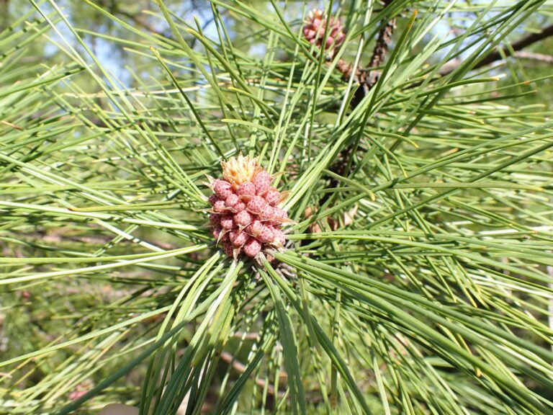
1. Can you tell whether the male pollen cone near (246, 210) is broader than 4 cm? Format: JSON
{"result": false}
